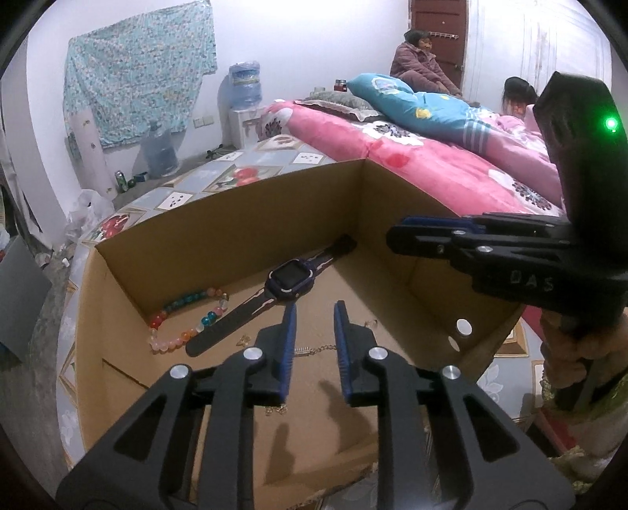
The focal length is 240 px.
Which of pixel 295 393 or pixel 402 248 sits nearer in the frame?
pixel 402 248

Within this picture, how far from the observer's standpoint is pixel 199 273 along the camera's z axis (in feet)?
0.764

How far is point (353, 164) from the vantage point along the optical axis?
0.249 meters

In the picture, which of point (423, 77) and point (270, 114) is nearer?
point (270, 114)

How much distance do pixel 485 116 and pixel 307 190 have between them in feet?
4.141

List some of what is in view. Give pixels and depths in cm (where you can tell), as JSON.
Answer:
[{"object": "thin chain", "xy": [314, 351]}, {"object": "dark watch", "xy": [275, 292], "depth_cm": 24.6}, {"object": "open cardboard box", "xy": [243, 220], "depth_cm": 22.5}]

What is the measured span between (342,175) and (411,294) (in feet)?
0.501

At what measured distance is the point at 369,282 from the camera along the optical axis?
0.270 meters

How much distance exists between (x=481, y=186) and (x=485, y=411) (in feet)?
1.554

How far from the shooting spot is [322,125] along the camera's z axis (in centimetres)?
60.8

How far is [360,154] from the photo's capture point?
1.645 feet

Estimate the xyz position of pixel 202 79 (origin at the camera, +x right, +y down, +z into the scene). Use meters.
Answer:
(-0.913, -1.383, 1.426)

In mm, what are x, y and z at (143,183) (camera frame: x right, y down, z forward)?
(-1383, -534, 1529)

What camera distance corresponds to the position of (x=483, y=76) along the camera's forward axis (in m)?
1.559

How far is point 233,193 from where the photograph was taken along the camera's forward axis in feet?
0.670

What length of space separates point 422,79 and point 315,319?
67.96 inches

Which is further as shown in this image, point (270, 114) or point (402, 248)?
point (270, 114)

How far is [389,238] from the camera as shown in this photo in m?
0.145
